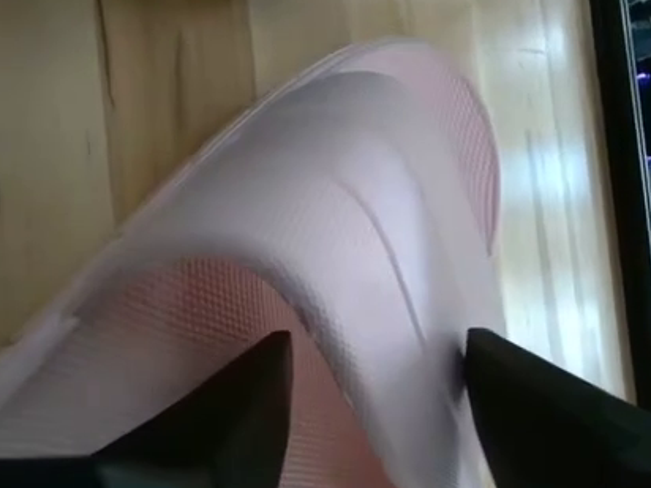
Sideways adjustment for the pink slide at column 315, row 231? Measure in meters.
left 0.015 m
